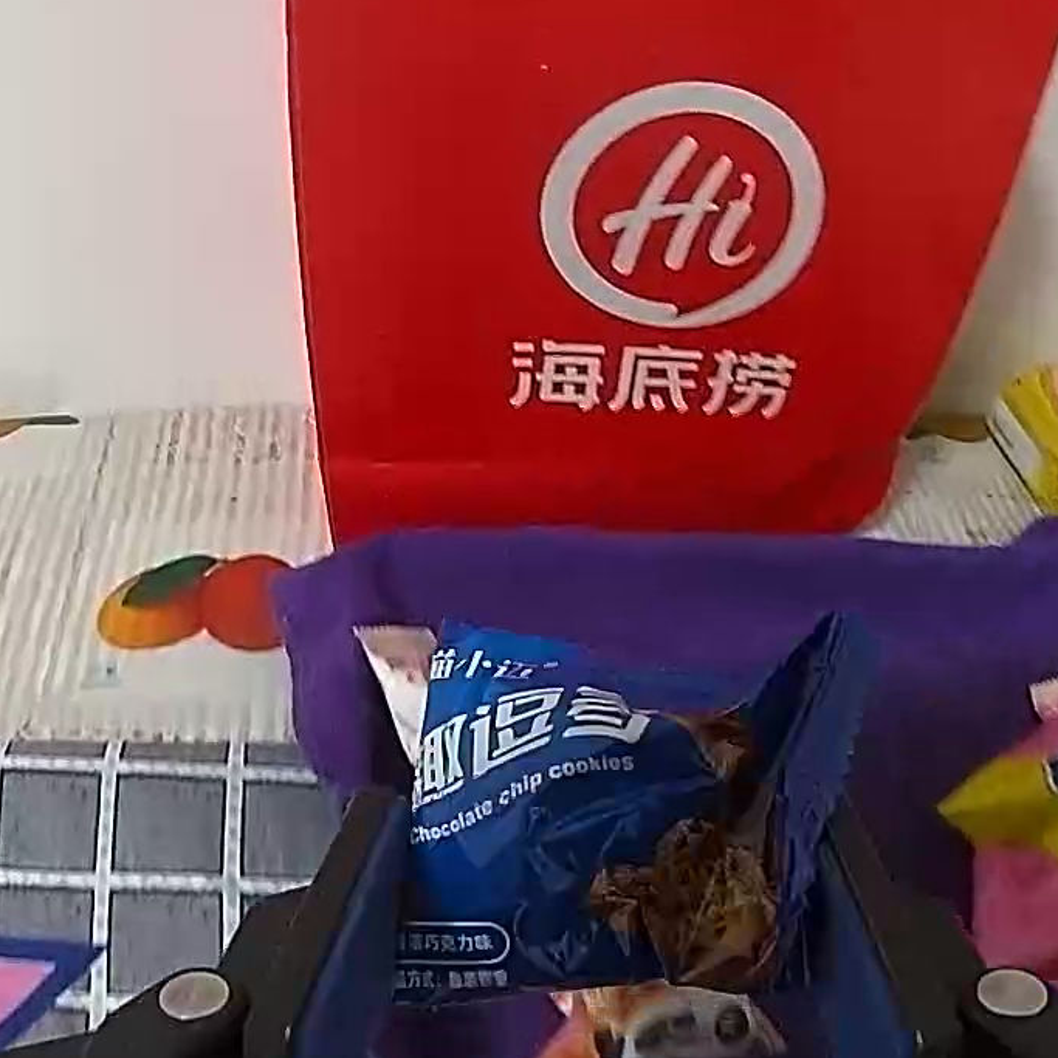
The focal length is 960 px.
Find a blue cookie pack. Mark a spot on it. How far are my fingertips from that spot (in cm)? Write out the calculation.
Where the fingertips would meet: at (597, 817), depth ≈ 13.1 cm
Blue cookie pack: at (611, 824), depth ≈ 10.3 cm
Forward = object depth - fingertip depth = 10.3 - 13.1 = -2.8 cm
Right of the fingertips ≈ 0.2 cm
Down from the fingertips ≈ -0.6 cm
Total distance = √(forward² + right² + down²) = √((-2.8)² + 0.2² + (-0.6)²) = 2.9 cm
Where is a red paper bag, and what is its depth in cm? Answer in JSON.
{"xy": [662, 112], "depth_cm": 23.8}
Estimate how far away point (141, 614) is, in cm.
32.7
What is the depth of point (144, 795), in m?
0.272
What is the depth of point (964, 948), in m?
0.080
